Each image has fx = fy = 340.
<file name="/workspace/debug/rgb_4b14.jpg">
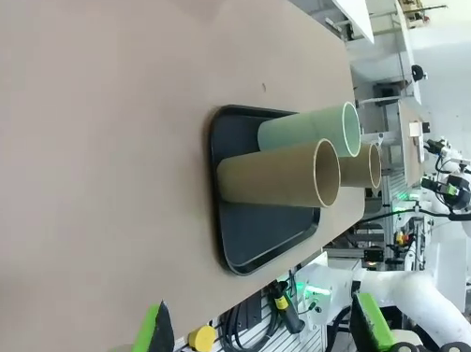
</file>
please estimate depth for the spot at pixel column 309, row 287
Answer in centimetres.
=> 96.6 cm
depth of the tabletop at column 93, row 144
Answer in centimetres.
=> 33.4 cm
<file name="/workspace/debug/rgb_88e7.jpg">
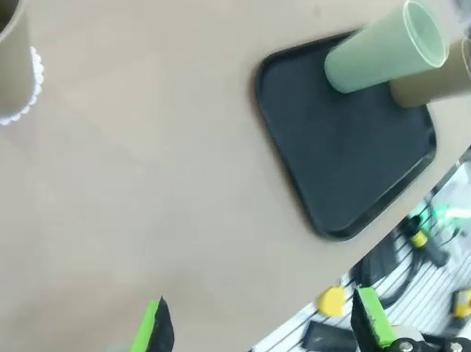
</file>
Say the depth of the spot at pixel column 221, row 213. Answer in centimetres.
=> 37.4 cm
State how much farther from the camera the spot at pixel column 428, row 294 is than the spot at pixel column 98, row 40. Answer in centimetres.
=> 41.9 cm
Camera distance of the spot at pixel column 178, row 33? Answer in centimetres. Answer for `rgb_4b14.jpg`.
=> 44.1 cm
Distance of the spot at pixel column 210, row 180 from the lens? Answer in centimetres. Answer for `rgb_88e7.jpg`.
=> 37.1 cm
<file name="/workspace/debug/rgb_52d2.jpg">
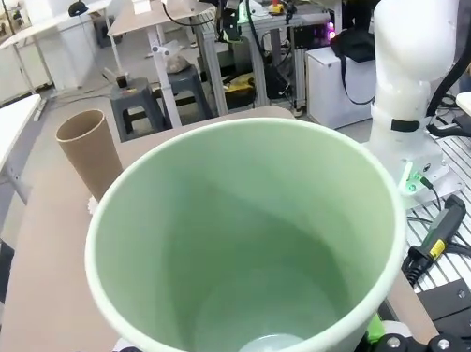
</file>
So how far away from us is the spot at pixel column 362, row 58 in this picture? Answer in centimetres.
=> 178.7 cm
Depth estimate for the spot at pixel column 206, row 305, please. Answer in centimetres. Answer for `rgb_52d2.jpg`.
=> 14.7 cm
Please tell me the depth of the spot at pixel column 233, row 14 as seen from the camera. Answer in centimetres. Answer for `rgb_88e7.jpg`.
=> 40.3 cm
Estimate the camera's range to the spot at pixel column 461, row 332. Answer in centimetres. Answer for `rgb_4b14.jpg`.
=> 70.4 cm
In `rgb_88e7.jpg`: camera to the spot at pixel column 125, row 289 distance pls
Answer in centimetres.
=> 31.9 cm
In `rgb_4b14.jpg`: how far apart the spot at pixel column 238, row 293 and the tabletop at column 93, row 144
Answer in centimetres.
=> 31.9 cm
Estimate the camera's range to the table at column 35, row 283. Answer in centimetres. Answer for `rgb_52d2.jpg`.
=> 46.3 cm
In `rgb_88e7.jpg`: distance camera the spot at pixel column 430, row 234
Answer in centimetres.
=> 69.8 cm
